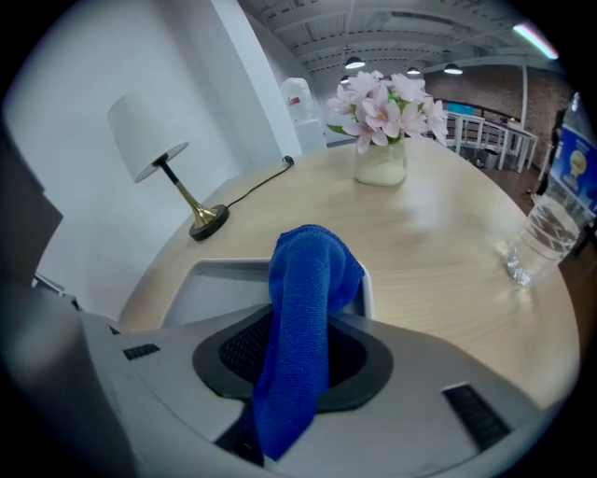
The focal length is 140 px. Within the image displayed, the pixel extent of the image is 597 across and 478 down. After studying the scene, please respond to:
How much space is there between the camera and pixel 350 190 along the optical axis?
26.1 centimetres

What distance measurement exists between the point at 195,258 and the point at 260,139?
2.864 ft

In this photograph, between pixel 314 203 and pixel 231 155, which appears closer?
pixel 314 203

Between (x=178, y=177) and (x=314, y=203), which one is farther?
(x=178, y=177)

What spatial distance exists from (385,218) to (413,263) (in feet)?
0.264

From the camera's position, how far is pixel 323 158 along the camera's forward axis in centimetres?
44.3

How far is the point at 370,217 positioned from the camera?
0.651 feet

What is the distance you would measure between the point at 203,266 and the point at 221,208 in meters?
0.208

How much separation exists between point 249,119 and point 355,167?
2.842 ft

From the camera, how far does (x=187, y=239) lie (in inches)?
14.65

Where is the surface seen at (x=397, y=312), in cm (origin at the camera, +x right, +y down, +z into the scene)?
(9.7, 7.1, 10.7)

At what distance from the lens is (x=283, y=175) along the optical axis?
437 mm

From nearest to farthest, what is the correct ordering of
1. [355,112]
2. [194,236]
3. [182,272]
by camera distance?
[355,112], [182,272], [194,236]

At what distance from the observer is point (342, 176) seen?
0.309 m

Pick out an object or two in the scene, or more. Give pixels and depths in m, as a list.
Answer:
- cloth (309, 308): 0.074 m

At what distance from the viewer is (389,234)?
0.167 m

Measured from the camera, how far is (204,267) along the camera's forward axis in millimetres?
207

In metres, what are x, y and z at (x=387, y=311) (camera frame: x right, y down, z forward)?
(0.088, 0.071, 0.111)
